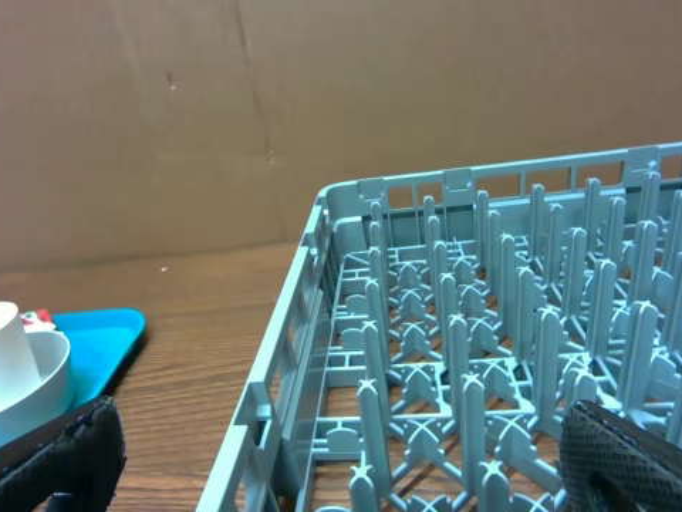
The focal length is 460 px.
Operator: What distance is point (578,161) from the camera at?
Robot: Roughly 0.468 metres.
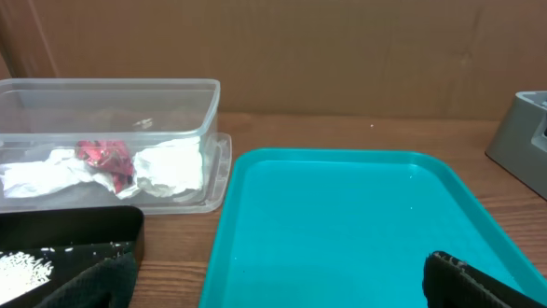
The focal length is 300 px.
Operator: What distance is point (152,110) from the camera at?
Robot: Roughly 0.454 metres.
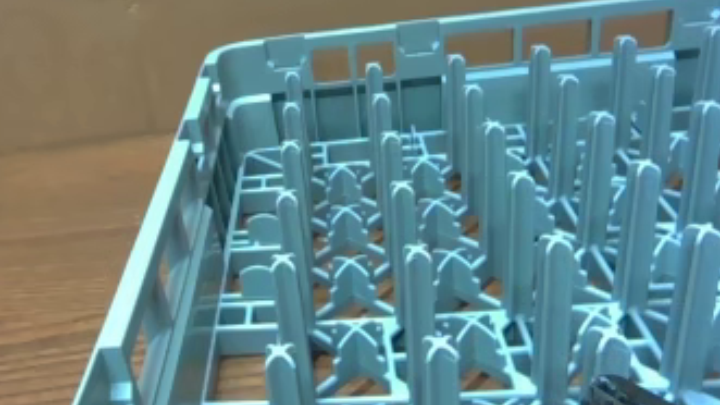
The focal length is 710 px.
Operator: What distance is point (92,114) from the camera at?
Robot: Roughly 0.602 metres.
